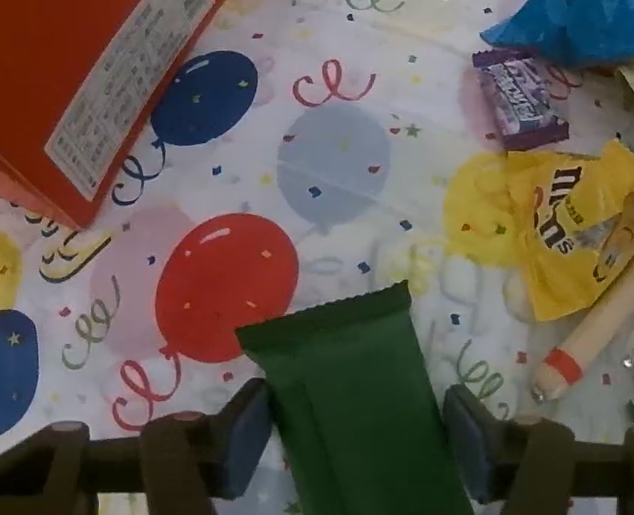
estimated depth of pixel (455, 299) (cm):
17
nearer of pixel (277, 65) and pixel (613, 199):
pixel (613, 199)
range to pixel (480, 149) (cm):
19
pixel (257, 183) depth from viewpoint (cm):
19
